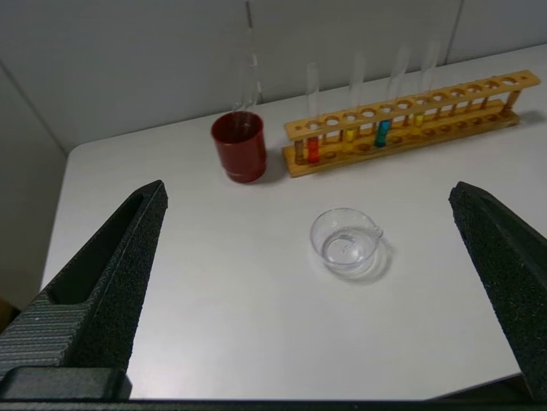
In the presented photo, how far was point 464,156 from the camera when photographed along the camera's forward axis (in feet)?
1.902

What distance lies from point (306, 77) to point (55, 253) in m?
0.537

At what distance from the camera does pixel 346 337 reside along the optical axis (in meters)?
0.426

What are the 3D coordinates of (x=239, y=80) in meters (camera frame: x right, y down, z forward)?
(-0.065, -0.239, 0.700)

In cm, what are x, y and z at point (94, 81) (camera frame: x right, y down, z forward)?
(-31.6, -21.7, 64.7)

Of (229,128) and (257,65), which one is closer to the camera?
(229,128)

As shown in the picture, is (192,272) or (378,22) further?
(378,22)

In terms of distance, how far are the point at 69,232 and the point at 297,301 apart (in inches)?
14.89

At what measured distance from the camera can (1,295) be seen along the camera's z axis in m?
1.078

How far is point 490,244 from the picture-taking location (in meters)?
0.099

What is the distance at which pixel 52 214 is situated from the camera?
2.861ft

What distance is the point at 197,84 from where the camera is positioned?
2.263ft

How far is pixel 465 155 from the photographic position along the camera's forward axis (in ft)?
1.906

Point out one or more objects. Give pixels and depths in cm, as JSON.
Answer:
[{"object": "red tube", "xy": [312, 150], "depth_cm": 57.6}, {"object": "table", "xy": [282, 319], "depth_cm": 44.9}]

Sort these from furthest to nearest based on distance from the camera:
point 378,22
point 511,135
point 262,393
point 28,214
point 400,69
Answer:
point 28,214 > point 400,69 > point 378,22 > point 511,135 > point 262,393

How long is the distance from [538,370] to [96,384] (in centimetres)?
9.0

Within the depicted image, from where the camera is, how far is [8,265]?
98.1 cm

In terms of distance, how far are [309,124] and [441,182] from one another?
22.0cm
